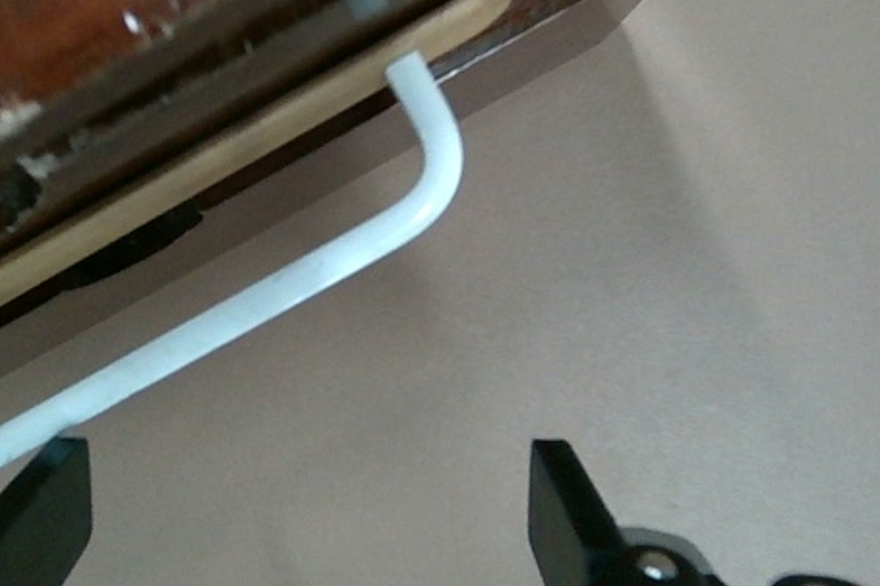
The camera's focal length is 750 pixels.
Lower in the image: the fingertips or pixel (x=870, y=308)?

The fingertips.

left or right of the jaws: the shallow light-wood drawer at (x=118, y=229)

Left.

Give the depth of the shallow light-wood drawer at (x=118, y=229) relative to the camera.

0.143 m.

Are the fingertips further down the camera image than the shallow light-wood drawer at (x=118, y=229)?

Yes.

